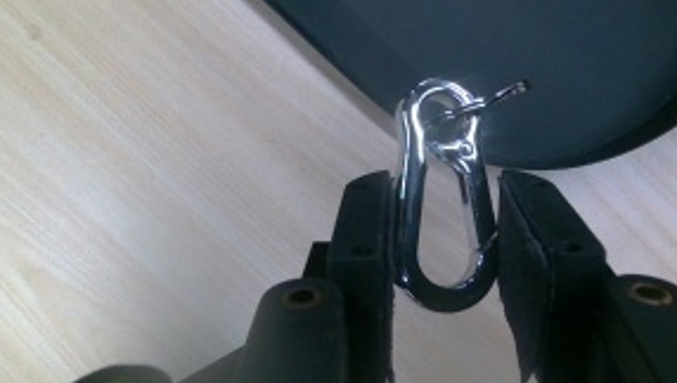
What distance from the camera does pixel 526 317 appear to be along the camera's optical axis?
0.270ft

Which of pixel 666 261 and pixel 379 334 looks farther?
pixel 666 261

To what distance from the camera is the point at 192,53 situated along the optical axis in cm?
21.2

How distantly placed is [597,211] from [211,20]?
0.169 metres

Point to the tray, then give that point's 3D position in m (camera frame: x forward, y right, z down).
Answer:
[564, 8], at (0.184, 0.085, -0.069)

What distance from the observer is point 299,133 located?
0.208 metres

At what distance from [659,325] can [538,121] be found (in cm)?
14.3

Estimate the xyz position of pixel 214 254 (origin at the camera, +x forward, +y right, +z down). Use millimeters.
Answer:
(218, -50, 26)

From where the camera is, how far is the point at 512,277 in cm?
9.0

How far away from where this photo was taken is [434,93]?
3.98 inches

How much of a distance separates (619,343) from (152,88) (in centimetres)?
19.9

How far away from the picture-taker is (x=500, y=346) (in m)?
0.201

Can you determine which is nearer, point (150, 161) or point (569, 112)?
point (569, 112)

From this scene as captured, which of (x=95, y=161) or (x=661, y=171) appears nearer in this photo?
(x=661, y=171)

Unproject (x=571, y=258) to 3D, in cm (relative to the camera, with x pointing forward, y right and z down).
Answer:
(7.1, 3.4, 1.0)

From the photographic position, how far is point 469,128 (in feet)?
0.326

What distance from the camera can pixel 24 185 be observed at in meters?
0.230

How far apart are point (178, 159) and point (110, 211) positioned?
0.121 ft
